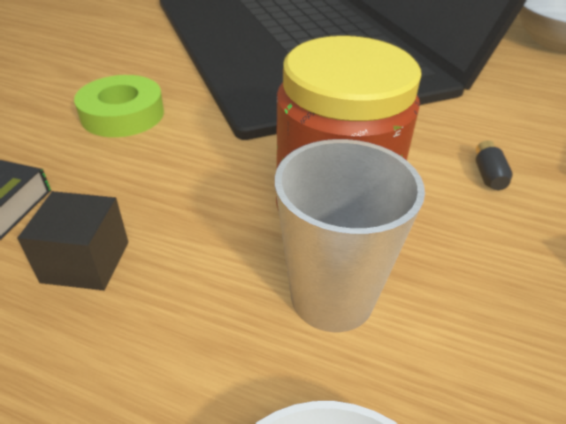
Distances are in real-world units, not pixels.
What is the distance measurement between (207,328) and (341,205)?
0.313 feet

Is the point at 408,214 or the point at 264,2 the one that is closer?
the point at 408,214

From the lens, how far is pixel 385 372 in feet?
0.777

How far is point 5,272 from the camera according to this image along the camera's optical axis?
0.912 feet

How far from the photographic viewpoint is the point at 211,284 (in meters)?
0.274

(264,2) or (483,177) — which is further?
(264,2)

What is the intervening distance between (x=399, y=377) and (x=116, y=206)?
0.176 m

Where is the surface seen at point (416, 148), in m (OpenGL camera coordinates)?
(0.104, 0.049, -0.378)

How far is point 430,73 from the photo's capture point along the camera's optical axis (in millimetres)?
444

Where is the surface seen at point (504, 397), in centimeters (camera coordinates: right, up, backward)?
(10.4, -8.7, -22.9)

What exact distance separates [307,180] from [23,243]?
0.488 ft

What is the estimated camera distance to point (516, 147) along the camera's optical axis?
382 mm

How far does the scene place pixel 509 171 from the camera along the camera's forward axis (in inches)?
13.03

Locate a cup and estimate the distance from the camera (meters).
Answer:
[345,197], 0.254 meters

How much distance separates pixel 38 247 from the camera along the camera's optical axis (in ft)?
0.821

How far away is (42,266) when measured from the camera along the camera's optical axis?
26.0cm

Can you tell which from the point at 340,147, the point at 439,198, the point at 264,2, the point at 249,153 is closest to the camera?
the point at 340,147

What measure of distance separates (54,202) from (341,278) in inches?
6.44
